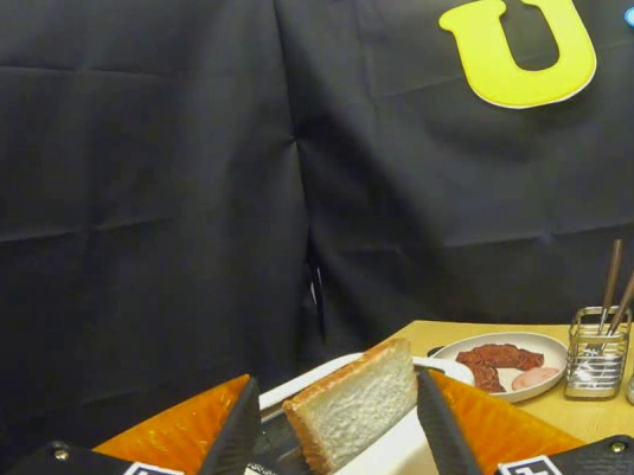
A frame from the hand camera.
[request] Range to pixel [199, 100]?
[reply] I'd say 0.683 m.
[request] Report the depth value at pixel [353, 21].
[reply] I'd say 0.754 m.
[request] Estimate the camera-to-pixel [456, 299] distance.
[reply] Depth: 0.709 m.
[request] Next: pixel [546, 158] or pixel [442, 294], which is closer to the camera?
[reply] Pixel [546, 158], by the look of it.
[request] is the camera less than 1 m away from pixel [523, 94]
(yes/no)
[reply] Yes
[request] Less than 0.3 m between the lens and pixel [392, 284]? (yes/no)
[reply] No
